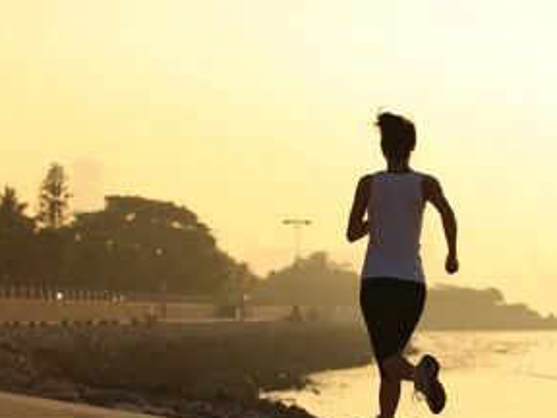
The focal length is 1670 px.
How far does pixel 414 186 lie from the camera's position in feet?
31.8

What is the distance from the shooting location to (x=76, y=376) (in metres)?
60.2

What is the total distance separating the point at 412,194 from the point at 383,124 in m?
0.50

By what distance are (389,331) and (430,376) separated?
39 centimetres

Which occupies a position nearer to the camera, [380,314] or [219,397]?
[380,314]

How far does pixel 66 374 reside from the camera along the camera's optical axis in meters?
59.7

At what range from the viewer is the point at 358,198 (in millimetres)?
9806

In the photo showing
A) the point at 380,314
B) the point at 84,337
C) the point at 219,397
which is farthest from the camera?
the point at 84,337

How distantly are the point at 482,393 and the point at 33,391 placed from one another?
46943mm

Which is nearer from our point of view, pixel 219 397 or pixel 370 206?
pixel 370 206

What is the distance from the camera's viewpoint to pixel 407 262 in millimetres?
9585

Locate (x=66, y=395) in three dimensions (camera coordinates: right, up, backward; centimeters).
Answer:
(-363, -320, -2867)

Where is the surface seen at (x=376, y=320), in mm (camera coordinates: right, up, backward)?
(557, -635, -9499)

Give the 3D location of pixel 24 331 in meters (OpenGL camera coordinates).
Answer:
(-11.25, -5.44, -74.01)

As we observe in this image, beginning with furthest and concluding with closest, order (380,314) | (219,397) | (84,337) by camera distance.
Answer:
(84,337), (219,397), (380,314)

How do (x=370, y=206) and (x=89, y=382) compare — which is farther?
(x=89, y=382)

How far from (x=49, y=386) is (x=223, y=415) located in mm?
8838

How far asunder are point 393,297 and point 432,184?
72 cm

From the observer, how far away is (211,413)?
91.4ft

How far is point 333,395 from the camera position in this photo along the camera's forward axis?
77742mm

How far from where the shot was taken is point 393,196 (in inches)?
381

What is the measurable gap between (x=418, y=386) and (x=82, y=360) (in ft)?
191

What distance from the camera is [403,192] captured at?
968 centimetres
